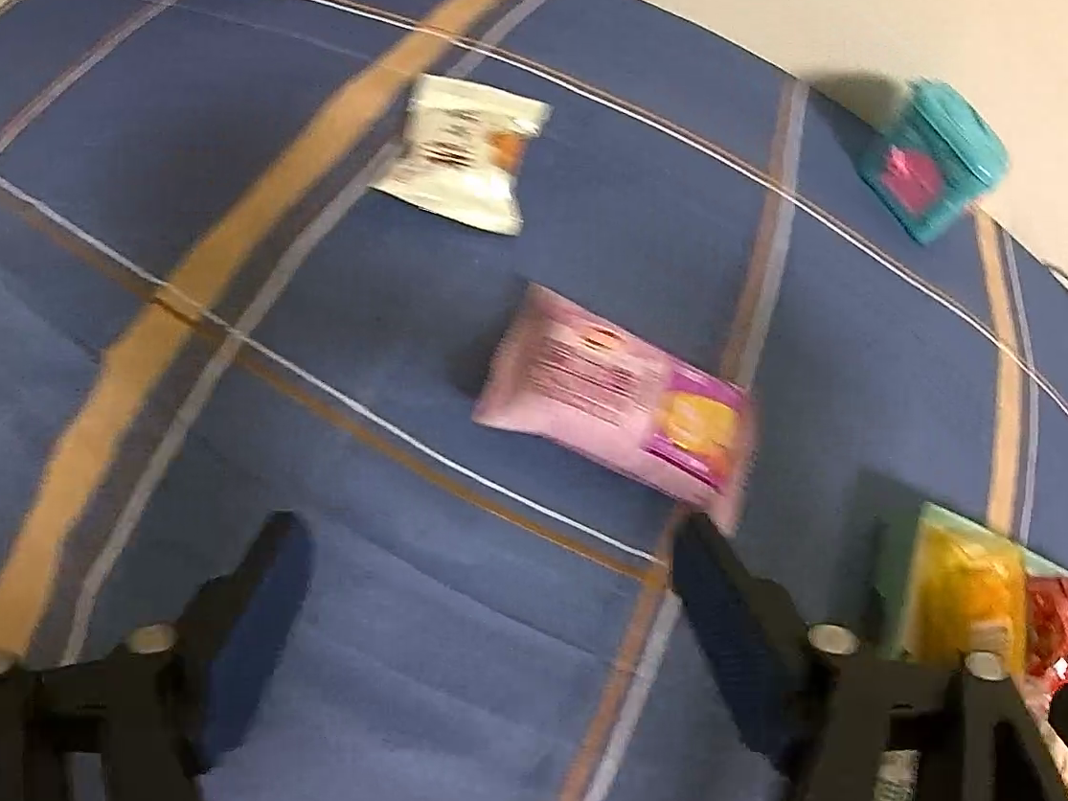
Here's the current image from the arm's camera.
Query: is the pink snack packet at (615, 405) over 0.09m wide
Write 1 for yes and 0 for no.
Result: 0
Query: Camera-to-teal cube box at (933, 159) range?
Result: ~0.271m
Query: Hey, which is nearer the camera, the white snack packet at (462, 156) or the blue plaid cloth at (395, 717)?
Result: The blue plaid cloth
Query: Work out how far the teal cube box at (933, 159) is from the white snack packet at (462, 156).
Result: ~0.291m
